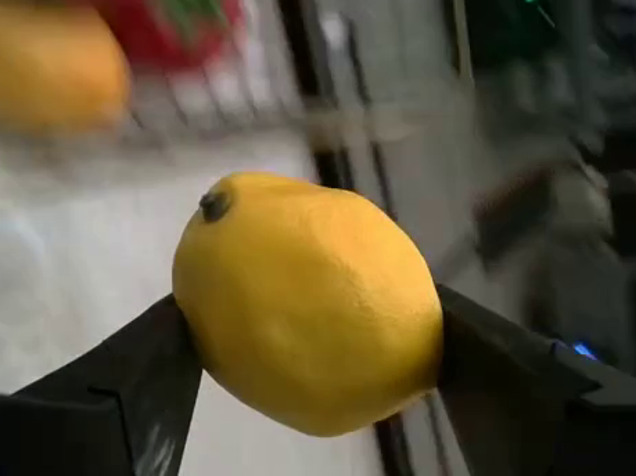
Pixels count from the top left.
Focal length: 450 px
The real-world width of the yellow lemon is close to 54mm.
